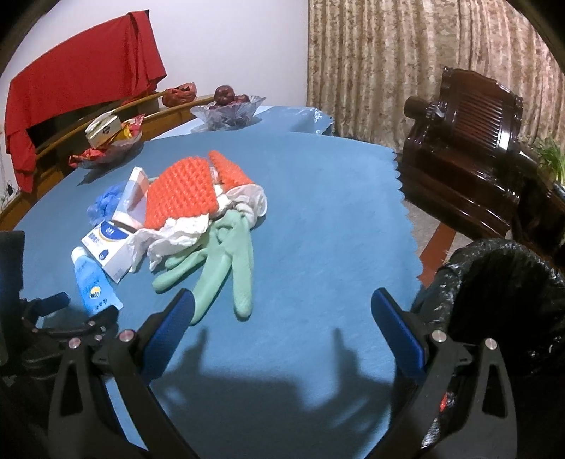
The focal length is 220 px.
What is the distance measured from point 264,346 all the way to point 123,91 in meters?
1.513

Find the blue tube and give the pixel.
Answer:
[94,282]

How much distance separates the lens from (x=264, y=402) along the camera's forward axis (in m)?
0.114

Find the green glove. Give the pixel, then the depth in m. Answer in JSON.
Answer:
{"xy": [226, 265], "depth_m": 0.192}

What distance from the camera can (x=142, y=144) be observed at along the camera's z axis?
62.3 cm

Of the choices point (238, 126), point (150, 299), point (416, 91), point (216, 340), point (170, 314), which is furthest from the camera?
point (416, 91)

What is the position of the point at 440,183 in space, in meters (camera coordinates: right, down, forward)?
(0.844, -0.261, 0.925)

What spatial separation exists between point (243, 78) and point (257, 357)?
7.064 ft

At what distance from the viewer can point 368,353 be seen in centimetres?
13.8

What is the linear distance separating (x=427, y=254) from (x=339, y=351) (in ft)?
3.054

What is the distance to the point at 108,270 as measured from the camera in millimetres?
176

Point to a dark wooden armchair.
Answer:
(470, 141)

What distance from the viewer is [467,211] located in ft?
2.751

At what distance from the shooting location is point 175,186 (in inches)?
8.35

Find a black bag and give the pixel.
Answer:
(494, 293)

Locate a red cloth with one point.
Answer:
(81, 78)

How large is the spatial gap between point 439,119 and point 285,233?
65.00 inches

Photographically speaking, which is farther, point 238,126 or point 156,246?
point 238,126

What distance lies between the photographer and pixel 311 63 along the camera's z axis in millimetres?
1919

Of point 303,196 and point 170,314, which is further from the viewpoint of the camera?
point 303,196

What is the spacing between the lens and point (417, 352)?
0.059m

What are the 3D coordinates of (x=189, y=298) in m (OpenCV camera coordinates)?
(-0.049, 0.035, 0.102)
